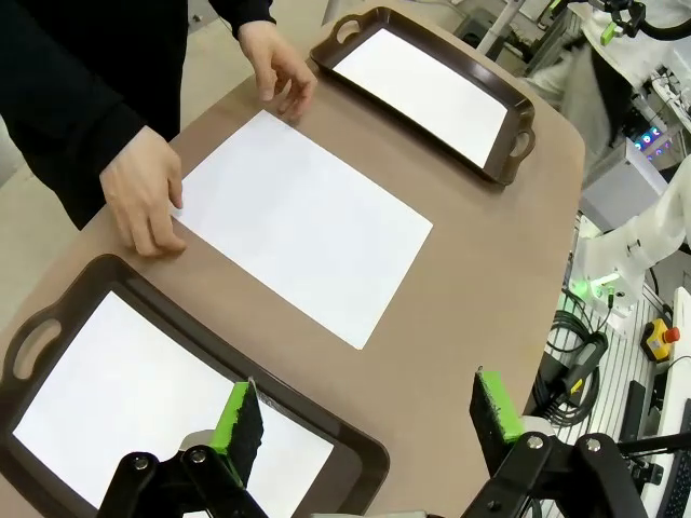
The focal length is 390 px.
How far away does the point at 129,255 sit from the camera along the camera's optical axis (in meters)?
0.41

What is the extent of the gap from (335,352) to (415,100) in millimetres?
445

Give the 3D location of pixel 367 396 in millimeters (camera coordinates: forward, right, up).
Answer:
(425, 27, -150)

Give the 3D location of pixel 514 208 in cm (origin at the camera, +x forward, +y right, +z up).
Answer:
(60.4, 28.4, 9.3)

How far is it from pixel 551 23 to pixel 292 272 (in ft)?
10.01

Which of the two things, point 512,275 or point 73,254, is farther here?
point 512,275

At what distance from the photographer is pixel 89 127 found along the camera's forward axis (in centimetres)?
31.9

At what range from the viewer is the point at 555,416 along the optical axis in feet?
2.03

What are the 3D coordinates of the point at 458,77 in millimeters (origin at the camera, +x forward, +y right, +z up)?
(691, 227, 373)

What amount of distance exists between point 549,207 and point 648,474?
0.55 m

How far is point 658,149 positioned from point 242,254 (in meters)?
2.73

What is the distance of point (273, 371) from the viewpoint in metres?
0.41

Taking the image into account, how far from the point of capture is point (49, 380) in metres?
0.32

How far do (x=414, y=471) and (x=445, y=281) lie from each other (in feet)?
0.81

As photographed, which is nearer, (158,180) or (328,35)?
(158,180)

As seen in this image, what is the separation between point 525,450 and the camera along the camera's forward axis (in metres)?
0.09

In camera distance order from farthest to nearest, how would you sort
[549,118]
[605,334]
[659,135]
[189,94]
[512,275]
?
1. [659,135]
2. [189,94]
3. [549,118]
4. [605,334]
5. [512,275]

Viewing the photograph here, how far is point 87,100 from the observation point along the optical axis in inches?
12.26

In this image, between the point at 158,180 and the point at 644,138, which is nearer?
the point at 158,180

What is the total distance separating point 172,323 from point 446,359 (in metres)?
0.33

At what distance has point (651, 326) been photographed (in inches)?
31.94

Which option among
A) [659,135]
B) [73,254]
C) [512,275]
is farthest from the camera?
[659,135]

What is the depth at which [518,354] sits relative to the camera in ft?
1.65
